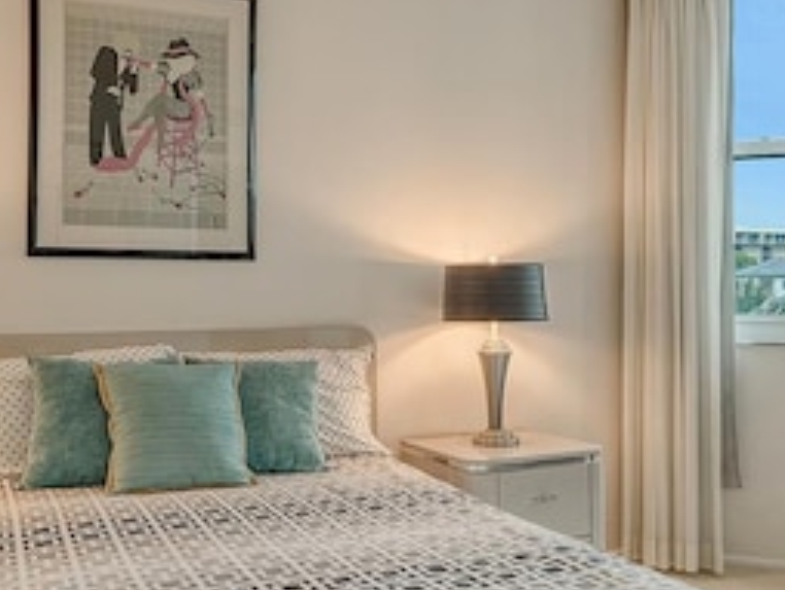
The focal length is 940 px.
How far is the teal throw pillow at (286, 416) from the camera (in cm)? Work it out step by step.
Edges: (281, 359), (281, 473)
Physical span: about 34.6 cm
Span in pixels = 473 - 359 = 114 px
Distance = focal length * physical span / span in pixels = 940 * 34.6 / 114 = 285.3 cm
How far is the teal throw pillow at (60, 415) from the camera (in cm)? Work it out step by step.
Edges: (73, 357), (64, 487)
Physical span: about 36.4 cm
Span in pixels = sqrt((73 - 64)^2 + (487 - 357)^2) = 130 px
Distance = focal length * physical span / span in pixels = 940 * 36.4 / 130 = 263.2 cm
